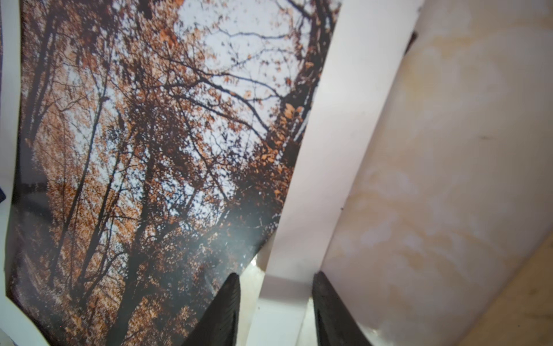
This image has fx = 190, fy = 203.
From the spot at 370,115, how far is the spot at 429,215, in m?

0.04 metres.

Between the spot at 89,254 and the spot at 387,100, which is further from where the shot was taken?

The spot at 89,254.

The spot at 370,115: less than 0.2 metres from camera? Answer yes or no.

Yes.

